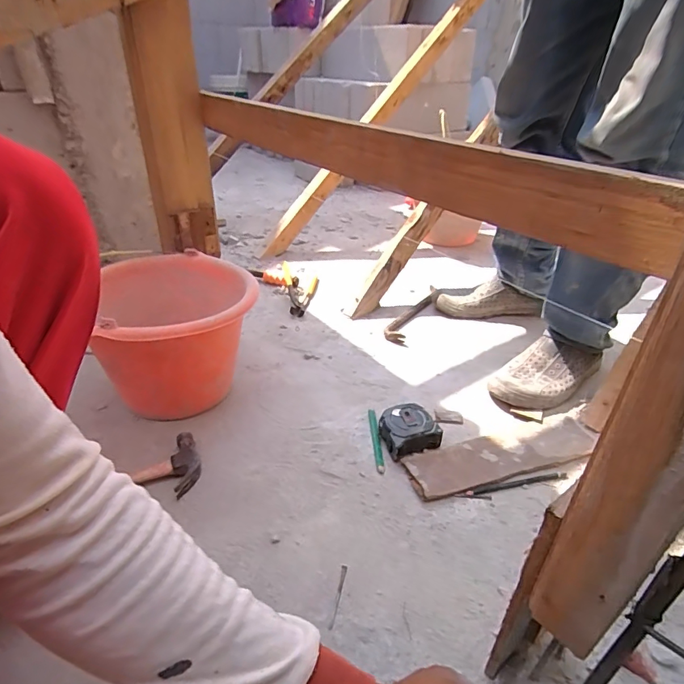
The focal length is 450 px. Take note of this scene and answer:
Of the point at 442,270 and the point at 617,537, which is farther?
the point at 442,270

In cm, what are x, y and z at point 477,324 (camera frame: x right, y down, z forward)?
(30.5, -3.9, 102.1)

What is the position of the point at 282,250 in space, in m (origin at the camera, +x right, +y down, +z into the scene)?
(-0.174, -0.269, 1.331)

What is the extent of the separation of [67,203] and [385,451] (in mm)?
521

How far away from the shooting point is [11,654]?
17.81 inches

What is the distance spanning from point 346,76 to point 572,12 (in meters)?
1.489

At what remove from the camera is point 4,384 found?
24.2 cm

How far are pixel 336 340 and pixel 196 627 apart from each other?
0.707m

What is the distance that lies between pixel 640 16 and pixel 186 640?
744 mm

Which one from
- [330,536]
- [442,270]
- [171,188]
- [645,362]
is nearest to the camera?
[645,362]

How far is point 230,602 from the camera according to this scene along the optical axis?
29.9 centimetres

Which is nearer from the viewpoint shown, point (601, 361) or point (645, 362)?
point (645, 362)

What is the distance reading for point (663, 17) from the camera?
1.600 feet

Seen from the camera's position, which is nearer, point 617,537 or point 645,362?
point 645,362

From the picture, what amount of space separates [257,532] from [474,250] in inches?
41.70

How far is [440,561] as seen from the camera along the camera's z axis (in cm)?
54.7

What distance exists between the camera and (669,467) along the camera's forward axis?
23.4 cm

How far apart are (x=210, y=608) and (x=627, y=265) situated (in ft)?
1.193

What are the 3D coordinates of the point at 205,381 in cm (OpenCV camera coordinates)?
(-21.4, 6.2, 70.8)

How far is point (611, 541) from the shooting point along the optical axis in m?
0.275

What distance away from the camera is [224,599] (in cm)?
29.8

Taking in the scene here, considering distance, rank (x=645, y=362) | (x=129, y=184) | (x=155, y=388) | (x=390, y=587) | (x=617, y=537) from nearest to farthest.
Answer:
(x=645, y=362) → (x=617, y=537) → (x=390, y=587) → (x=155, y=388) → (x=129, y=184)

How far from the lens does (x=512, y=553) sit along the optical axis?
55.7cm
